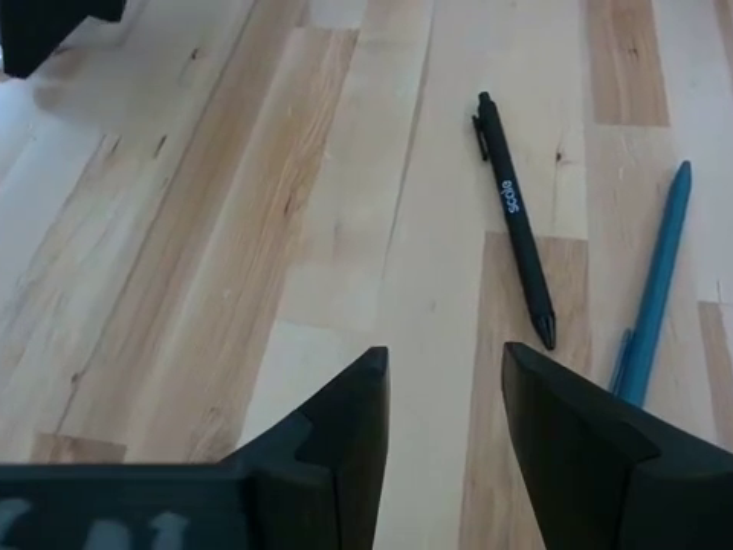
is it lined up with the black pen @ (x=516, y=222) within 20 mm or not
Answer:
no
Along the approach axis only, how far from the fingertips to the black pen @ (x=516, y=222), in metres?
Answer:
0.124 m
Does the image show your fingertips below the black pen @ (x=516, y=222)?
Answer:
yes
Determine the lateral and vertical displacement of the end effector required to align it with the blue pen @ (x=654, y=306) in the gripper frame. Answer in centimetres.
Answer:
right 9.5 cm / down 2.4 cm
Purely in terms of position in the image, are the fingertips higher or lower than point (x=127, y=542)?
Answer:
higher
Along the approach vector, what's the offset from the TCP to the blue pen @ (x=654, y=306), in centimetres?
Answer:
9.0 cm
